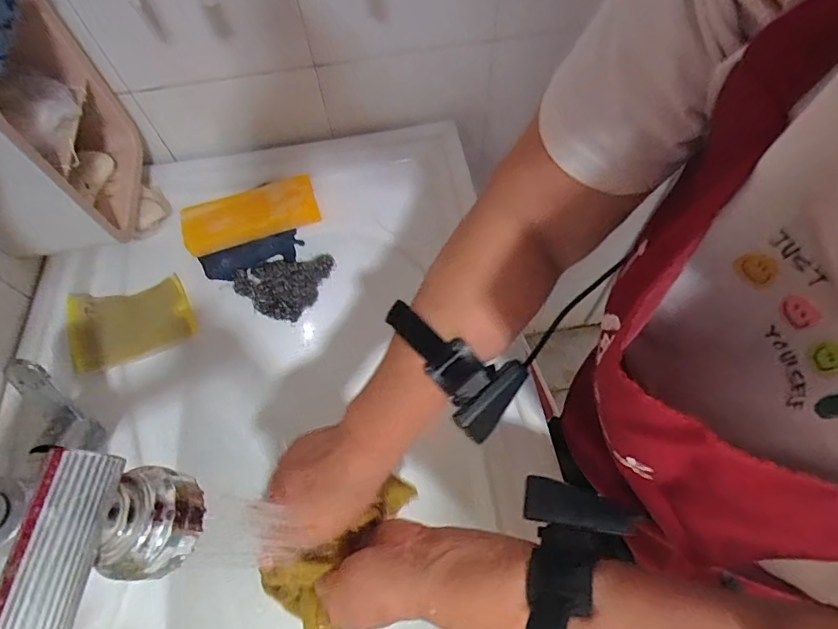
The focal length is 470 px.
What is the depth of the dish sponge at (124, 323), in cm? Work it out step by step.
Endpoints: (67, 338), (195, 314)
Actual size: about 13.4 cm
Size in the image = sqrt((195 - 67)^2 + (338 - 314)^2) = 130 px
Depth = focal length * actual size / size in the image = 470 * 13.4 / 130 = 48.4 cm
